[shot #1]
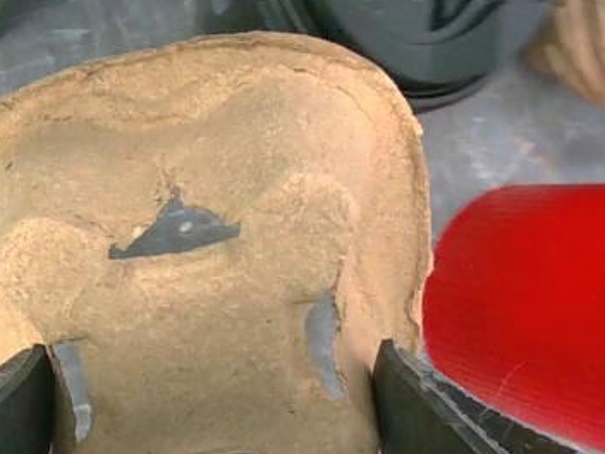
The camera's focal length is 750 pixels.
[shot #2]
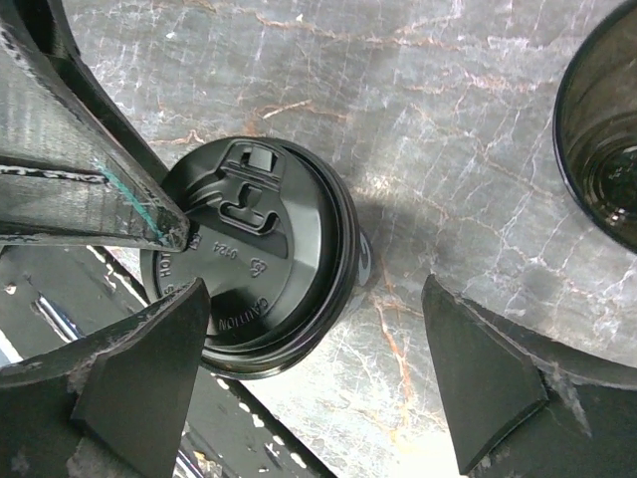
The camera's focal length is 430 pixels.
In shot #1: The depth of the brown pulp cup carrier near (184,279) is 12.0 centimetres.
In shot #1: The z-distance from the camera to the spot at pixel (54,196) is 12.0 centimetres.
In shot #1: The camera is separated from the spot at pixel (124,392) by 12.4 centimetres.
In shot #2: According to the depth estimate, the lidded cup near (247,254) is 15.7 centimetres from the camera.
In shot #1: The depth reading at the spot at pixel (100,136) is 13.9 centimetres.
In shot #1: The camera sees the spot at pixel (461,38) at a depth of 20.8 centimetres.
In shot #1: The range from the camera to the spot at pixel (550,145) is 36.5 centimetres.
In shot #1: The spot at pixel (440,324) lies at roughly 32.6 centimetres from the camera.
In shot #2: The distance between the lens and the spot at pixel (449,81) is 23.5 centimetres.
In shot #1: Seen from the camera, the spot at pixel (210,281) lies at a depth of 12.1 centimetres.
